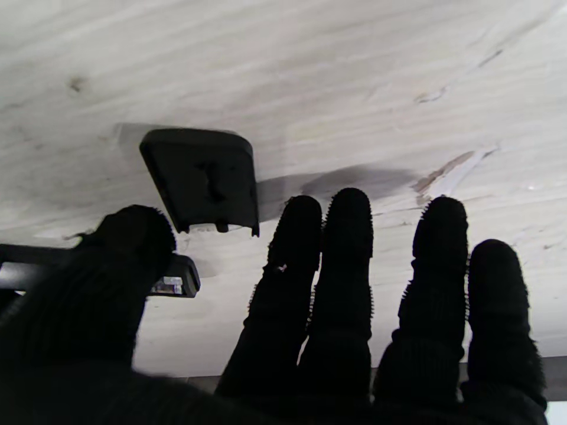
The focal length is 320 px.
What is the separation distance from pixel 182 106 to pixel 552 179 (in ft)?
0.47

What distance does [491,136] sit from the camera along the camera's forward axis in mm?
106

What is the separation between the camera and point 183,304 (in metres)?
0.26

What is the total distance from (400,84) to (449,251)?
5.6 centimetres

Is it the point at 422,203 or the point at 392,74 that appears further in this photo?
the point at 422,203

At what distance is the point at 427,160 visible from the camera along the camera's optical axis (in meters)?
0.12

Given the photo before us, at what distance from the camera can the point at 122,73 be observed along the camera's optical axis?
99 mm

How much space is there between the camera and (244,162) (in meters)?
0.12

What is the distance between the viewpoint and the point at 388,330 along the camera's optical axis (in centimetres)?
29.1

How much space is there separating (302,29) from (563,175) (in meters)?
0.12

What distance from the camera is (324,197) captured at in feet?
0.46

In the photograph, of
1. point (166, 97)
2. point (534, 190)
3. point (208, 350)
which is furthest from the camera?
point (208, 350)

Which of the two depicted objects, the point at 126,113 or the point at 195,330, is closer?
the point at 126,113

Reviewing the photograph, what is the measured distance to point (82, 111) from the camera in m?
0.11

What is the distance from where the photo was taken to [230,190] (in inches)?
5.21

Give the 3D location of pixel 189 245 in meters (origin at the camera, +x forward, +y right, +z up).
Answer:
(0.179, -0.049, -0.018)

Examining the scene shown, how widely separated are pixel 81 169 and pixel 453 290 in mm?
145

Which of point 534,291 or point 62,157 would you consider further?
point 534,291

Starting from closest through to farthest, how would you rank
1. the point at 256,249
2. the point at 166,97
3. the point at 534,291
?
the point at 166,97
the point at 256,249
the point at 534,291

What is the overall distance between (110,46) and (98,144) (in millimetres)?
41

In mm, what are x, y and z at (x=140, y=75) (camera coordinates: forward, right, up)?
(99, -41, 40)

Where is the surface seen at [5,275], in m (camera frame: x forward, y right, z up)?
(0.201, -0.161, -0.037)
